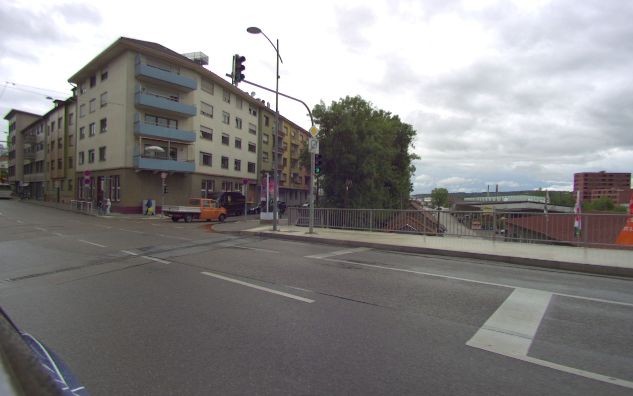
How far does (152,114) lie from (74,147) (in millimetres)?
20137

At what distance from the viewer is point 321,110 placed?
45.1 feet

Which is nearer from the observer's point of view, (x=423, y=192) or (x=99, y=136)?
(x=423, y=192)

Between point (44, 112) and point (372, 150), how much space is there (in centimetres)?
5866

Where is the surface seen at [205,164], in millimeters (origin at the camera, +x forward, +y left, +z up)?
(39781, 12859, 3794)

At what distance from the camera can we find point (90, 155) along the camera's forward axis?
34.2 metres

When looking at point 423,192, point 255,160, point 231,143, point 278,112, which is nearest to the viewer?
point 423,192

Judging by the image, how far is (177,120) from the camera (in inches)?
1352

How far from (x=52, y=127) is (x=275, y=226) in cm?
5058

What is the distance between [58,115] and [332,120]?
143 ft

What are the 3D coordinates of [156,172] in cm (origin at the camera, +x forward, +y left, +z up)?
(3460, 1629, 253)

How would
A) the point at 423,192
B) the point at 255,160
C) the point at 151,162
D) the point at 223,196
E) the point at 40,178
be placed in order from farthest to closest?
the point at 40,178, the point at 255,160, the point at 151,162, the point at 223,196, the point at 423,192

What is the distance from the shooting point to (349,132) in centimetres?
3207

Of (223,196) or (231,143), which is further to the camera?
(231,143)

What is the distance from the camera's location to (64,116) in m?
47.2

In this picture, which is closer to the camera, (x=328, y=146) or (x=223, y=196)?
(x=223, y=196)

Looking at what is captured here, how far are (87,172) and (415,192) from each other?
41.9m

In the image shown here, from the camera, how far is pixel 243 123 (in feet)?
156

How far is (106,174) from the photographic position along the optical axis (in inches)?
1403

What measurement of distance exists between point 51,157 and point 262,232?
4932cm

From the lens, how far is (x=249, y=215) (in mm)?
12791

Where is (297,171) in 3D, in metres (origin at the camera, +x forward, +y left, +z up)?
(68.26, 2.90, 5.23)

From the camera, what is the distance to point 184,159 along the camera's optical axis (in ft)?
120
